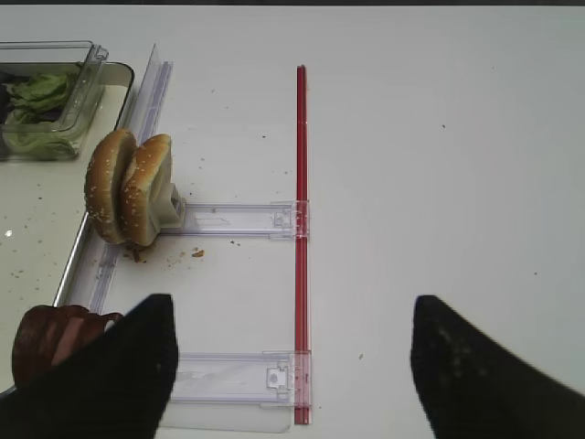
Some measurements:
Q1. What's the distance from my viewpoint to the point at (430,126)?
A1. 483 mm

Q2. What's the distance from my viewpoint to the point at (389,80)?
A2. 530 mm

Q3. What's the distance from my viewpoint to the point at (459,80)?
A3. 528 mm

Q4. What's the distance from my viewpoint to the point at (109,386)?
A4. 81 mm

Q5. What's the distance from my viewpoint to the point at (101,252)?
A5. 388 mm

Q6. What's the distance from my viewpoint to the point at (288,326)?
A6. 349 mm

